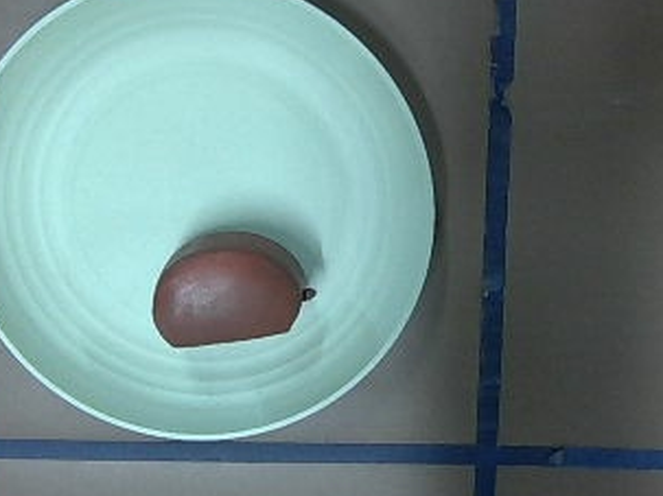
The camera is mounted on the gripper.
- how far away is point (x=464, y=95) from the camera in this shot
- Approximately 44 cm.
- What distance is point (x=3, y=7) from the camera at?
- Approximately 44 cm.
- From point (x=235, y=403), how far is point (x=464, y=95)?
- Approximately 17 cm.
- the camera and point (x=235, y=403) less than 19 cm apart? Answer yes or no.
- No.
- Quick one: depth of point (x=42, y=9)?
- Approximately 44 cm.
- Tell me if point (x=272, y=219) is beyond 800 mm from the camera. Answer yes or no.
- No.
